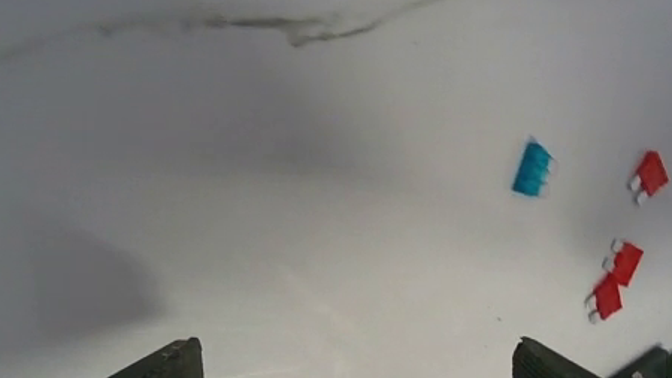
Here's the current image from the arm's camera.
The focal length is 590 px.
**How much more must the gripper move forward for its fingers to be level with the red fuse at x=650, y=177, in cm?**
12.2 centimeters from the fingertips.

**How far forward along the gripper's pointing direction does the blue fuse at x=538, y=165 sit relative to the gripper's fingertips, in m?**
The blue fuse at x=538, y=165 is 0.095 meters ahead.

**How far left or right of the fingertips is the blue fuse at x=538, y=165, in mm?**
Looks like 76 millimeters to the right.

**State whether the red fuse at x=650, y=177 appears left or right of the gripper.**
Right for the red fuse at x=650, y=177.

